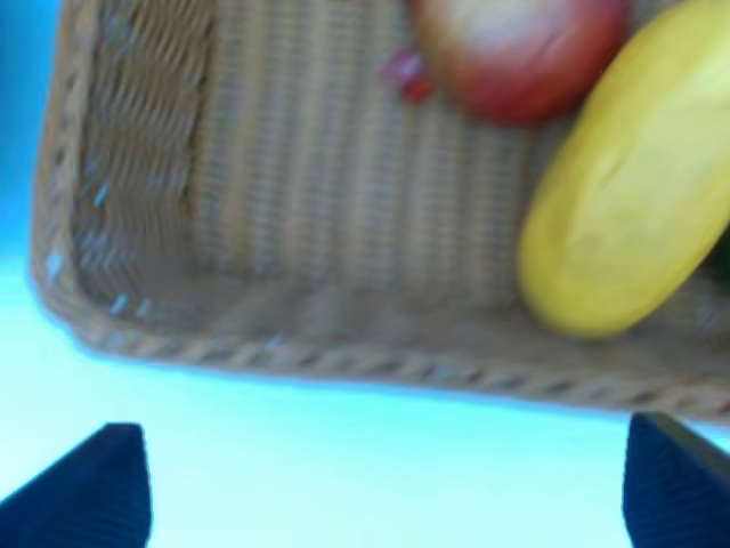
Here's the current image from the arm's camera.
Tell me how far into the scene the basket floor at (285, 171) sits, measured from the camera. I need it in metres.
0.287 metres.
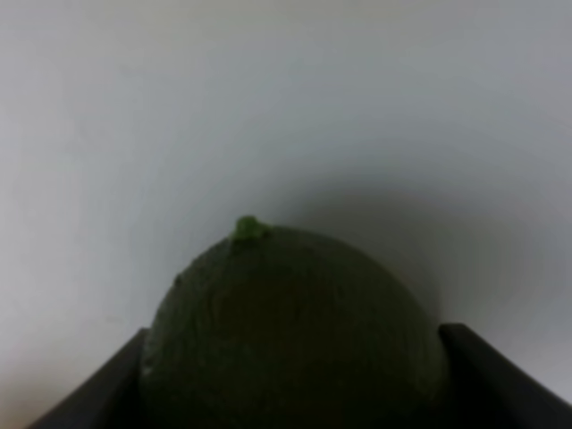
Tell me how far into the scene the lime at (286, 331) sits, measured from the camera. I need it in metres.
0.083 metres.
